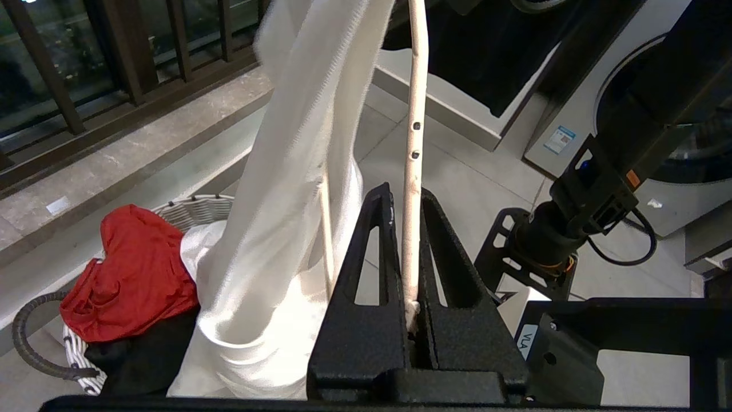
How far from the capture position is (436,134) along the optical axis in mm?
1470

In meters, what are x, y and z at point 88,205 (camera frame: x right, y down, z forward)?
(-0.535, -0.011, 0.713)

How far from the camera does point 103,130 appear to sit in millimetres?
749

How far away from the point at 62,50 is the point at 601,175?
35.06 inches

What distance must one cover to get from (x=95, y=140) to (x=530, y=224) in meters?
0.84

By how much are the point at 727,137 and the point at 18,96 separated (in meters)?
1.89

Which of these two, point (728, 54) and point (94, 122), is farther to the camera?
point (94, 122)

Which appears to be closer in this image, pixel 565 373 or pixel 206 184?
pixel 565 373

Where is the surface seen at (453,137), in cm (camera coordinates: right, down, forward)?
(35.7, -29.8, 148.9)

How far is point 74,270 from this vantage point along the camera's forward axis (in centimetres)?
80.6

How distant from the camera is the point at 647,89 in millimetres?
362

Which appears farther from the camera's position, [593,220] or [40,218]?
[40,218]

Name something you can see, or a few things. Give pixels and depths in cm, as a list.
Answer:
- basket (188,209): 68.7 cm

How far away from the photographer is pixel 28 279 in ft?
2.37

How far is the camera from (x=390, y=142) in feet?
4.52

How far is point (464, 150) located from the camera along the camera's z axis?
1.46 metres

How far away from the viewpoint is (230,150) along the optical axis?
3.429 feet

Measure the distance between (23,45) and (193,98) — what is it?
33.5 cm
